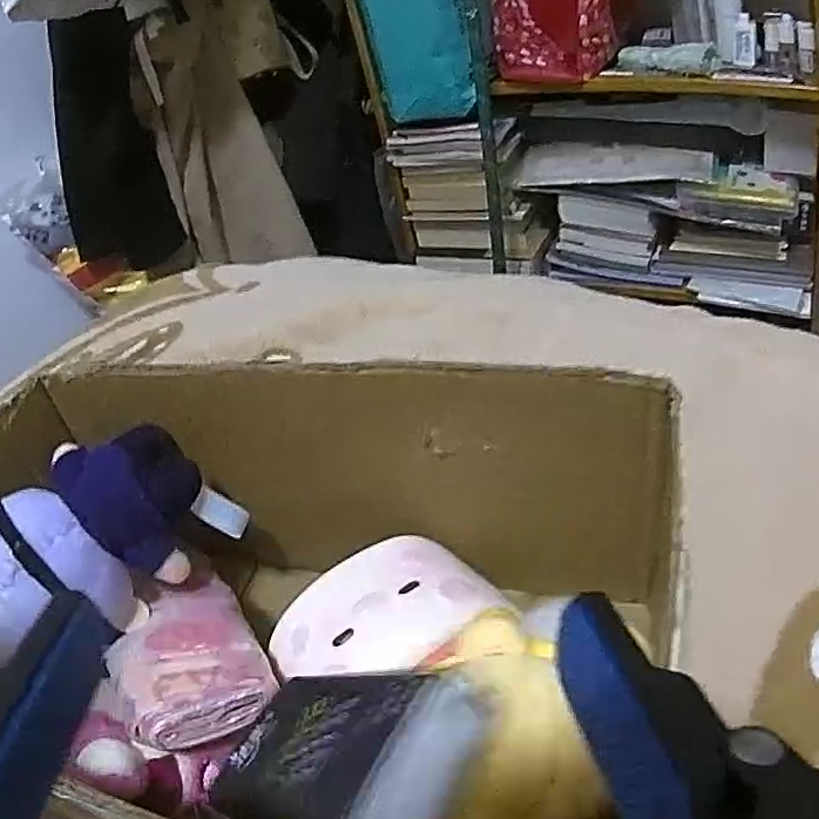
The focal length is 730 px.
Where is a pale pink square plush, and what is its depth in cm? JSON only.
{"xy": [392, 607], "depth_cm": 21.7}
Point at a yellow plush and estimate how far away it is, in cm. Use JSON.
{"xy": [527, 794], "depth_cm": 13.3}
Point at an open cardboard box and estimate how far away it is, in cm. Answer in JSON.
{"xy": [369, 442], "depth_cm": 24.2}
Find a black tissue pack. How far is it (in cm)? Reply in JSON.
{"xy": [333, 742], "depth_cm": 15.1}
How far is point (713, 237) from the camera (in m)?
0.931
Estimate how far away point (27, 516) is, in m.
0.231
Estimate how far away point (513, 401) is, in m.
0.210
